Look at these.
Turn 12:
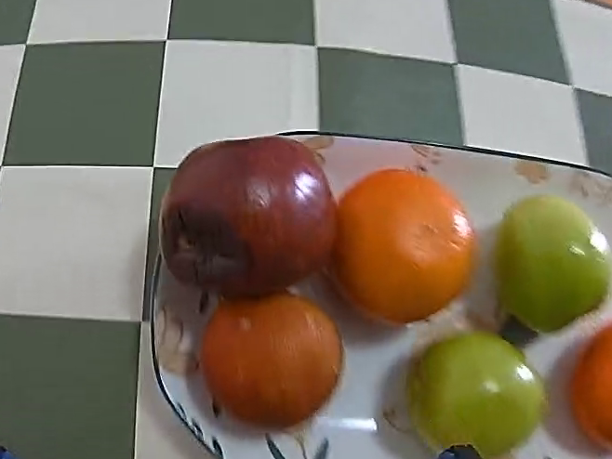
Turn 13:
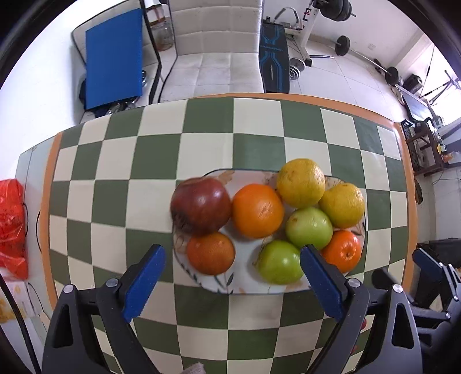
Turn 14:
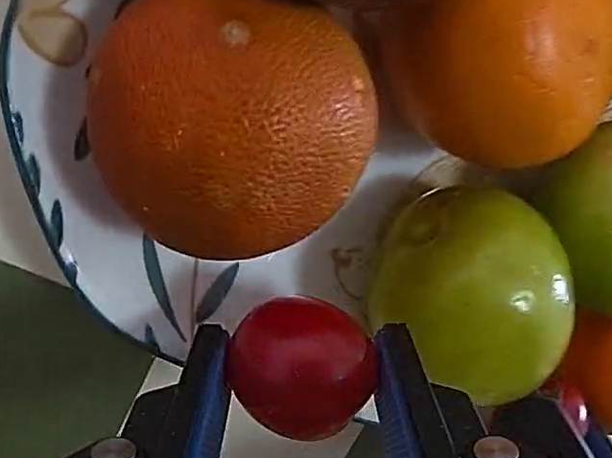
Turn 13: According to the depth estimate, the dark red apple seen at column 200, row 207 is 16.2 cm from the camera.
